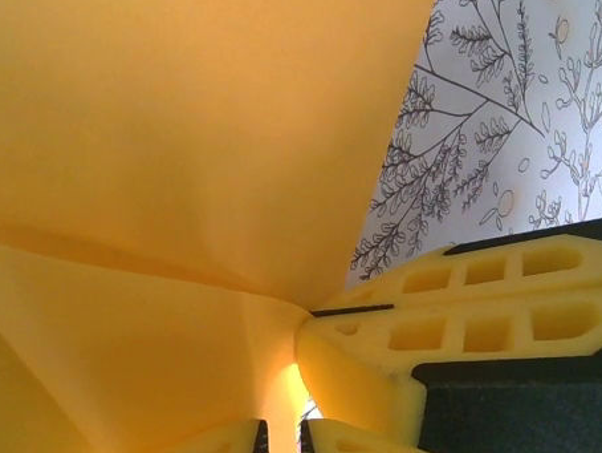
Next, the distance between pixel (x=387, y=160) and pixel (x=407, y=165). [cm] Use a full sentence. The distance separating pixel (x=387, y=160) and pixel (x=407, y=165) is roughly 0.8cm.
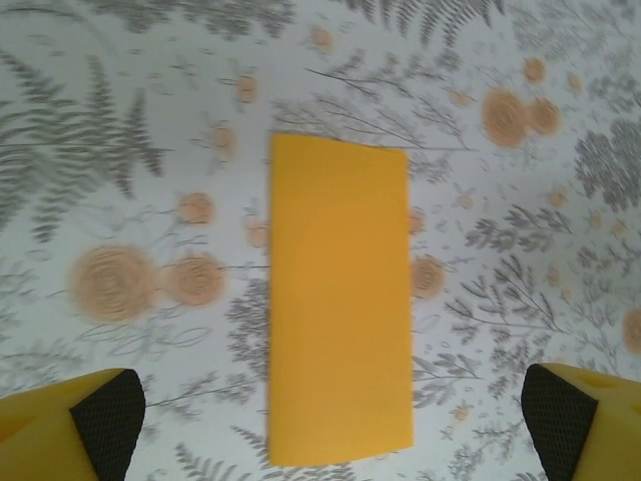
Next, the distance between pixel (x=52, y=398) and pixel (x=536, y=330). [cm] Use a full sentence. The distance separating pixel (x=52, y=398) and pixel (x=536, y=330) is roughly 31.1cm.
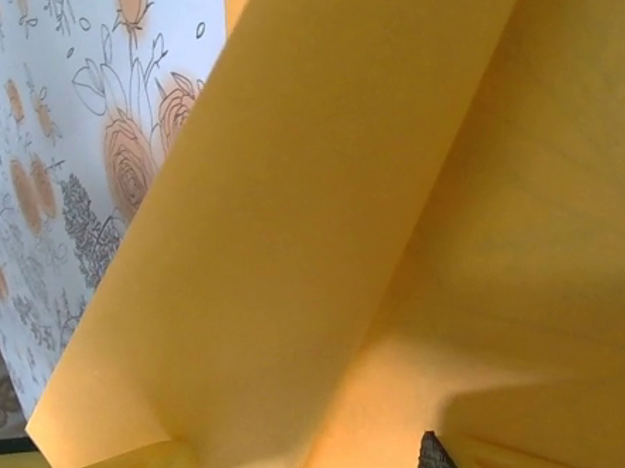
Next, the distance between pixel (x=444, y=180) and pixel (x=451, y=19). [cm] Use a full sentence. The distance separating pixel (x=444, y=180) and pixel (x=451, y=19) is roughly 2.2cm.
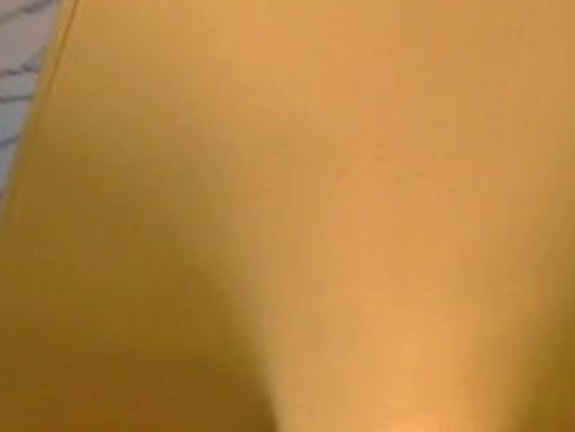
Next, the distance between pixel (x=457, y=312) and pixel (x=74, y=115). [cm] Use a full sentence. The distance separating pixel (x=457, y=312) and pixel (x=74, y=115) is roughly 5.6cm.
